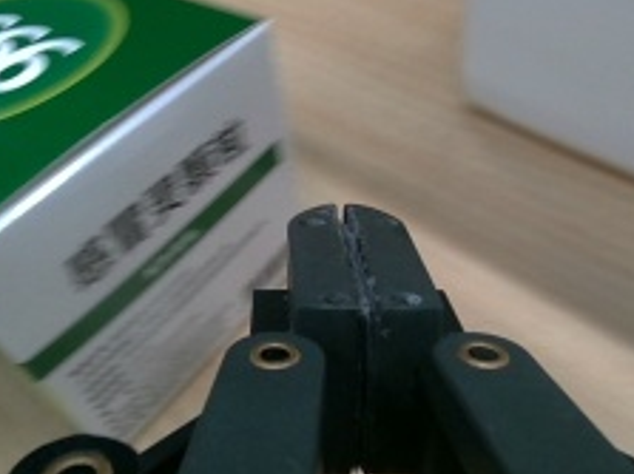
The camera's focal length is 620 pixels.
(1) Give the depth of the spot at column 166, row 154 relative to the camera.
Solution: Its depth is about 4.5 in.
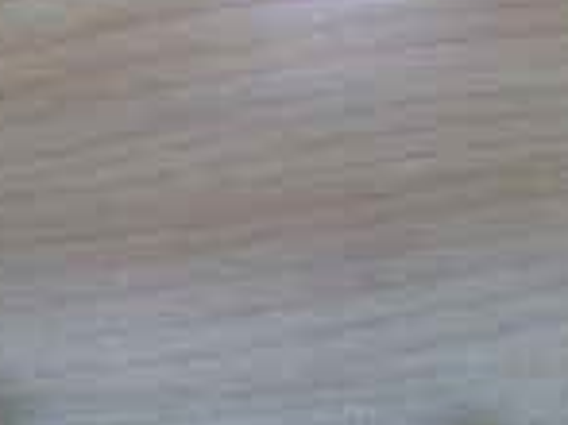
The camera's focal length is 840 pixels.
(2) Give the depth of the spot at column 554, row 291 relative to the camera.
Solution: Its depth is about 5.2 in.
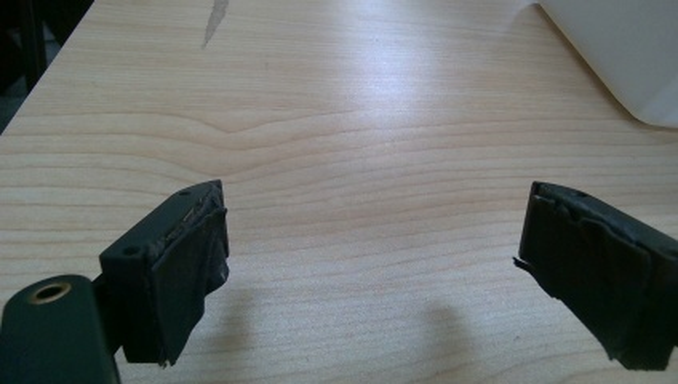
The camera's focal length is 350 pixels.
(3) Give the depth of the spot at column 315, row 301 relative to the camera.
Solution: Its depth is about 4.4 in.
